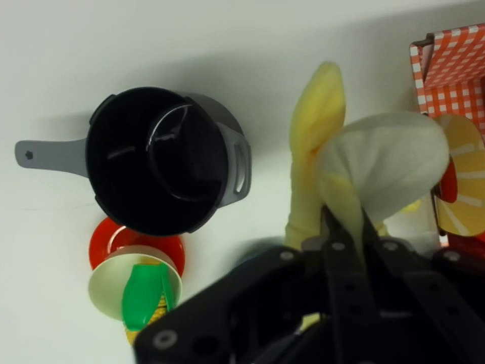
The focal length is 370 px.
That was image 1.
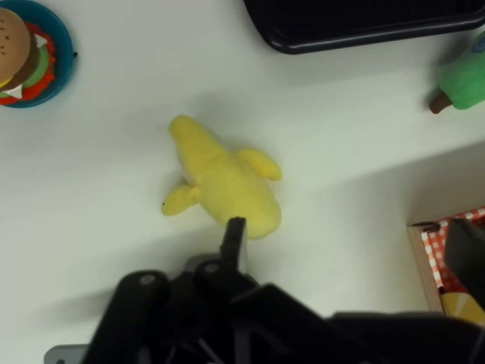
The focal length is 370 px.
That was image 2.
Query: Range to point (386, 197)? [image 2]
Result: about 37.4 centimeters
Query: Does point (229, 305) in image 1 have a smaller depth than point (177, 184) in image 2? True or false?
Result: true
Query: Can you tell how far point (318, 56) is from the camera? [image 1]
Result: about 33.7 centimeters
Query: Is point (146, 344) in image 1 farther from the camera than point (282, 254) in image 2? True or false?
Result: false
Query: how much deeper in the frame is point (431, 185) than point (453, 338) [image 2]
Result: about 28.9 centimeters
